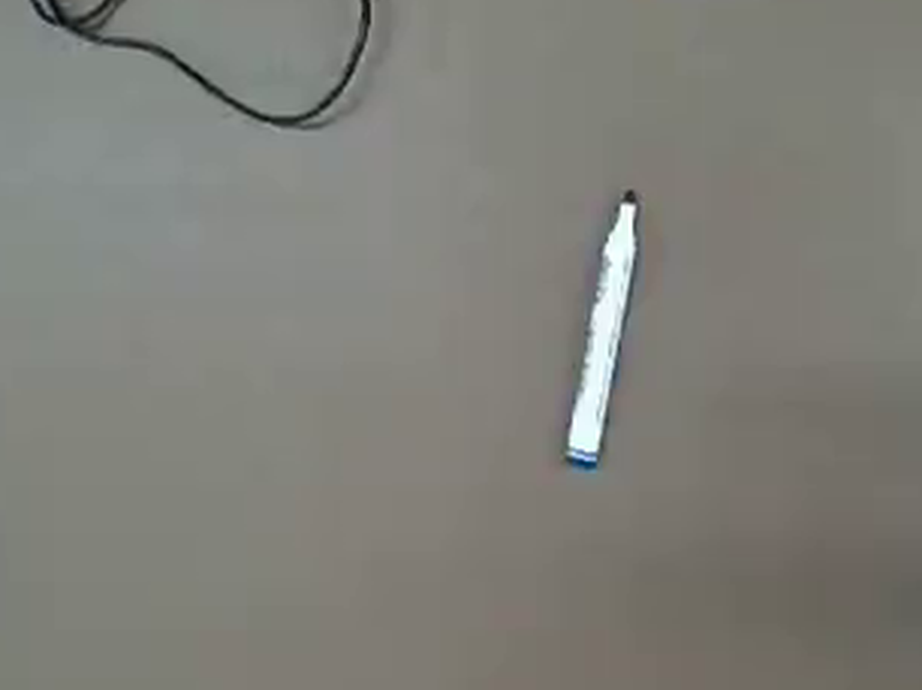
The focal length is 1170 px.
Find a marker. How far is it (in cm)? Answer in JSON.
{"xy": [622, 248], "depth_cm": 57.1}
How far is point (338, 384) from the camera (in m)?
0.585
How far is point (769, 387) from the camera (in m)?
0.589
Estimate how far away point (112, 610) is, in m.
0.600
